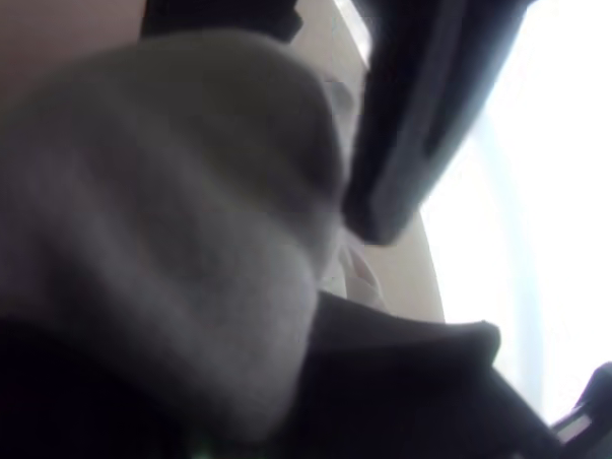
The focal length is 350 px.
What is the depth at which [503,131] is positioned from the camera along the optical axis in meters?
0.559

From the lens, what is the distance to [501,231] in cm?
58.3

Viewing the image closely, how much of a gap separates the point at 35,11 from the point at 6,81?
4.3 centimetres

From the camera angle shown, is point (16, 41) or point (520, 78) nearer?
point (16, 41)

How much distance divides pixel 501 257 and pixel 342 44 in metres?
0.471

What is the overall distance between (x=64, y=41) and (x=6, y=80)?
37 millimetres

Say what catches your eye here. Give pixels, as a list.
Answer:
- t-shirt (152, 196)

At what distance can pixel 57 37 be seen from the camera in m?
0.104

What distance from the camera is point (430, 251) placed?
53.6 centimetres

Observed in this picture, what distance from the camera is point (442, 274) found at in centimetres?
57.9

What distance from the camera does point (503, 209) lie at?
0.577 m

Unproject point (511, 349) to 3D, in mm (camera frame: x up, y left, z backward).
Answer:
(-247, -418, -580)

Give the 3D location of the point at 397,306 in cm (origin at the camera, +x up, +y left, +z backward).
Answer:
(-7.9, -9.6, -34.7)

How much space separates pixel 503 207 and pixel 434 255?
173 mm

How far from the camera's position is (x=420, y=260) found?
0.466 m

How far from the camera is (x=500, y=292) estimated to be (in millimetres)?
591

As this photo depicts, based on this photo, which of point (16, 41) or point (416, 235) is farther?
point (416, 235)
